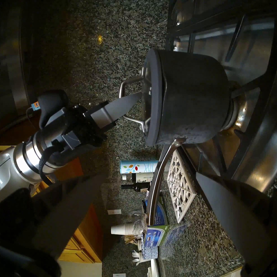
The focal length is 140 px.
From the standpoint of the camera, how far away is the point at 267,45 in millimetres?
104

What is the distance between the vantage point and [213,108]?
0.477ft

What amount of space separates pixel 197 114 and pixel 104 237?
59.40 inches

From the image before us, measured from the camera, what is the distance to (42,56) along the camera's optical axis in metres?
0.503

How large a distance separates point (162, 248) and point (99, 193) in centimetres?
54.0

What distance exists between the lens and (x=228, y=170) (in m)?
0.165

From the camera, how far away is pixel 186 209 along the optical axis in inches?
13.45

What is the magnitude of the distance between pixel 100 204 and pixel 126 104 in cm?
103.8

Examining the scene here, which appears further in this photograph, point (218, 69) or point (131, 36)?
point (131, 36)

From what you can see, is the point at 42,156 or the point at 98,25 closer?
the point at 42,156

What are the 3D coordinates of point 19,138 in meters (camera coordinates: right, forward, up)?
(-0.427, 0.443, 0.001)

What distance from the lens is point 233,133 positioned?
0.178 m

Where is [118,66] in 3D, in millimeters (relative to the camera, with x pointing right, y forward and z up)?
(-85, 556, 300)

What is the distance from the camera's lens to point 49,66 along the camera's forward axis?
529 millimetres

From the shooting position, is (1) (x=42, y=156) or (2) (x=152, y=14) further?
(2) (x=152, y=14)

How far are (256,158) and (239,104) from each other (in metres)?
0.077

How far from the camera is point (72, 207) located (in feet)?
0.251
